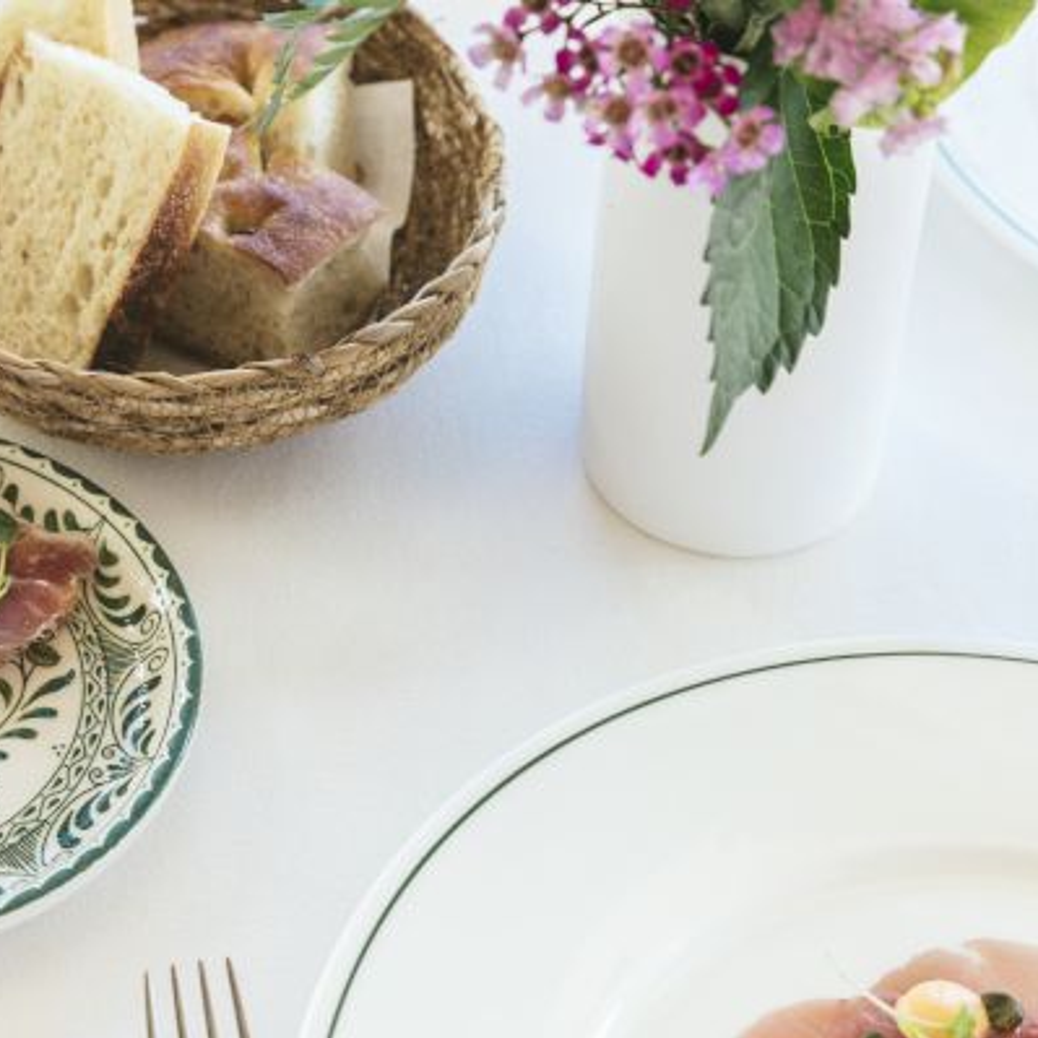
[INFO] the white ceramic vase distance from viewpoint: 734 millimeters
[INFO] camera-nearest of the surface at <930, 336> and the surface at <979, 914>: the surface at <979, 914>
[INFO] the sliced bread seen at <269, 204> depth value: 787 millimeters
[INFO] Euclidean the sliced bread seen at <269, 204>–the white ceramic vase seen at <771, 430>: 148 millimeters
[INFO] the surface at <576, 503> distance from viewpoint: 784 millimeters
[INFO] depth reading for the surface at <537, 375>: 818 millimeters
